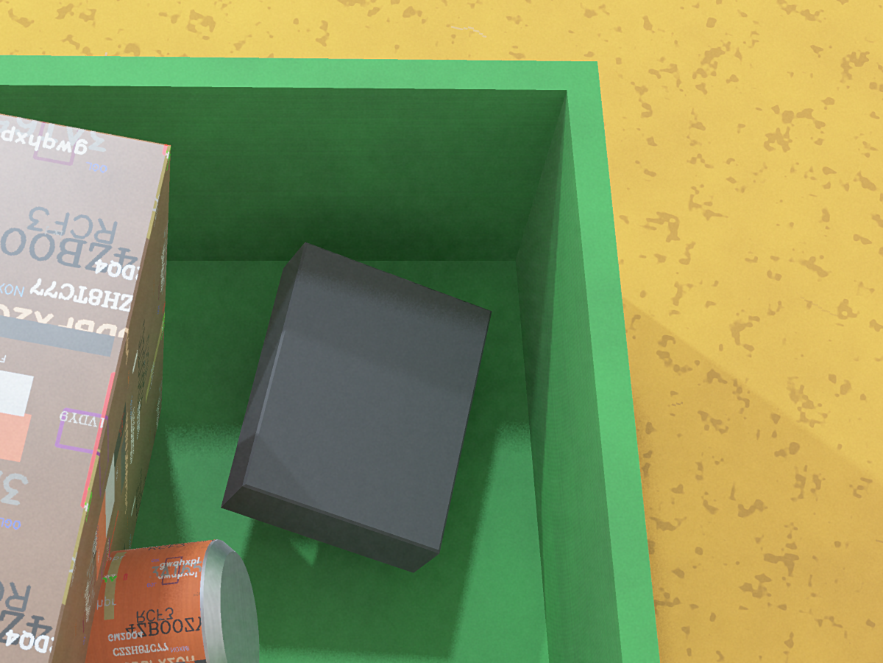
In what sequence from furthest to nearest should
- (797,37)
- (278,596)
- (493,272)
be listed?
(797,37)
(493,272)
(278,596)

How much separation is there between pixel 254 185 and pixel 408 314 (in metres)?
0.069

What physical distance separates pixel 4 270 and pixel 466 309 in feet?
0.692

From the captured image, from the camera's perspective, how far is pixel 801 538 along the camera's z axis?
34.28 inches

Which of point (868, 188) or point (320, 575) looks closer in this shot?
point (320, 575)

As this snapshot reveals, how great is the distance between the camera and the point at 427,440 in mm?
822

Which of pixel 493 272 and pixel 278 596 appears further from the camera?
pixel 493 272

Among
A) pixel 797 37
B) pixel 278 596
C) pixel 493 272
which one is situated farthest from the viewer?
pixel 797 37

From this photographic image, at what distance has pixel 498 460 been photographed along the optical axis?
34.14 inches

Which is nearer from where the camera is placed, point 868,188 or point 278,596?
point 278,596

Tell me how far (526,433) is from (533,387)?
0.018m

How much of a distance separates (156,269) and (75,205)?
1.90 inches

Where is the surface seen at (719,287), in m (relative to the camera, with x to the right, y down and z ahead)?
(0.102, -0.016, 0.912)

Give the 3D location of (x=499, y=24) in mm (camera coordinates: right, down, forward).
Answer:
(22, -117, 952)

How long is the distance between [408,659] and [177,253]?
16.8 centimetres

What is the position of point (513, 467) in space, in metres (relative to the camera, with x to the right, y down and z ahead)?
(0.025, 0.047, 0.867)

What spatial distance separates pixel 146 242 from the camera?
68.7cm

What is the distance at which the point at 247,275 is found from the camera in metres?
0.888

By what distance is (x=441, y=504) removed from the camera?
2.675ft

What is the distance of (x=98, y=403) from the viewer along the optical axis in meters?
0.663

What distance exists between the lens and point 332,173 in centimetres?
83.8

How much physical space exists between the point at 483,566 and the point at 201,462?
0.338 feet

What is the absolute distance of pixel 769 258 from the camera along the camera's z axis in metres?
0.920
